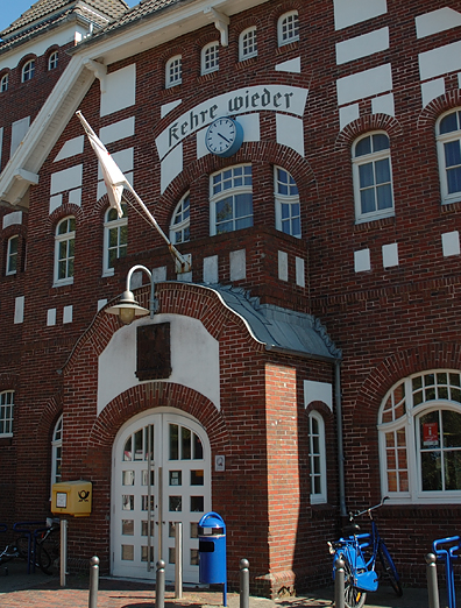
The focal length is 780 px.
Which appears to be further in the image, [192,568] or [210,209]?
[210,209]

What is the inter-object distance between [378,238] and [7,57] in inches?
558

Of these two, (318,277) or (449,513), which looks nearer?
(449,513)

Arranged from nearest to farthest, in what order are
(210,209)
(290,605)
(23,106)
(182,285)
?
1. (290,605)
2. (182,285)
3. (210,209)
4. (23,106)

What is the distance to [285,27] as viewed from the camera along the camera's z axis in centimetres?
1504

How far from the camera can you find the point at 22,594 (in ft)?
38.0

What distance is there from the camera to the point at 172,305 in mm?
12725

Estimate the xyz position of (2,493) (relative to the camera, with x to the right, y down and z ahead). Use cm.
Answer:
(-525, 436, 1823)

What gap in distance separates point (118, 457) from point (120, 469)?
22 cm

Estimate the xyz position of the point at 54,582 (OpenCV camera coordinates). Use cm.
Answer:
(-277, 438, 1241)

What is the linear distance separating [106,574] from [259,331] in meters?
4.93

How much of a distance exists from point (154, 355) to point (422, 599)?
544 centimetres

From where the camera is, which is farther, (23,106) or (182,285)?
(23,106)

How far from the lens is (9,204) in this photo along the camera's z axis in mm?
18972

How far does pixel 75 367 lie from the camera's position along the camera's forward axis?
14.0 m

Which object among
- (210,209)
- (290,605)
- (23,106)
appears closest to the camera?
(290,605)

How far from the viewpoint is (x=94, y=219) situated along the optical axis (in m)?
16.8

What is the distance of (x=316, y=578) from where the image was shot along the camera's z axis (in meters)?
11.7

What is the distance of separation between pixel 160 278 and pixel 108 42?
589 centimetres

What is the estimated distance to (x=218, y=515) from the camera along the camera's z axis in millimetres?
10953

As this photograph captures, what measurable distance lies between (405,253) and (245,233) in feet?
8.68

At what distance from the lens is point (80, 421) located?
1372 centimetres

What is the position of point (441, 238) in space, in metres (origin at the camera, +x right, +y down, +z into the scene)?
(3.37, -1.05, 12.36)
